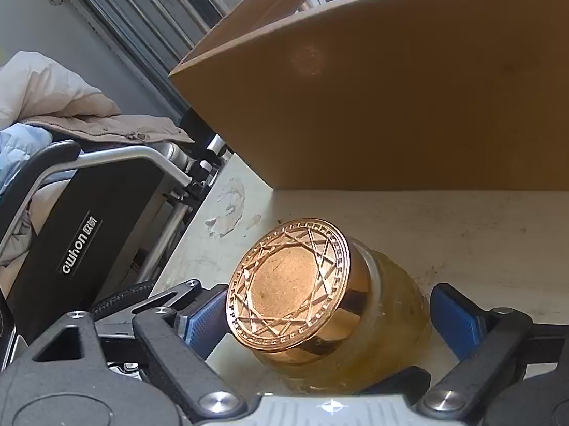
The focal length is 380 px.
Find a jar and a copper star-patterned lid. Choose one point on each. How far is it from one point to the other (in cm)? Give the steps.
Jar: pixel (325, 310), depth ≈ 11.1 cm
Copper star-patterned lid: pixel (290, 282), depth ≈ 12.4 cm
Gap in the image plane ≈ 1.3 cm
Depth gap = 12.4 − 11.1 = 1.3 cm
Distance = √(gap in the image plane² + depth gap²) = √(1.3² + 1.3²) = 1.8 cm
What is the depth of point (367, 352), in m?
0.12
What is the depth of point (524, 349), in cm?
8.0
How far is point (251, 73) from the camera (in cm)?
18.3
